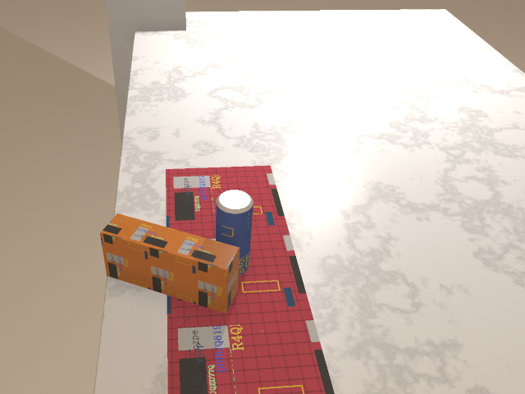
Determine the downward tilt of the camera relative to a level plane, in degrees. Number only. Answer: 38
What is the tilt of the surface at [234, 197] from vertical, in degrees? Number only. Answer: 90
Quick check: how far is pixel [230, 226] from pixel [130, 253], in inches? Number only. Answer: 5.9
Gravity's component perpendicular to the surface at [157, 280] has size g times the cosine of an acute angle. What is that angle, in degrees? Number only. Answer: 90
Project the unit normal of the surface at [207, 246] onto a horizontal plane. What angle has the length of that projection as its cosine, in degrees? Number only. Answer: 90
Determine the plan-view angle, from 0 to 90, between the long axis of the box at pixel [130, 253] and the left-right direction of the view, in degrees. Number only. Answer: 18
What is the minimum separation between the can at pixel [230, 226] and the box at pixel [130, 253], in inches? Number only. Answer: 0.7
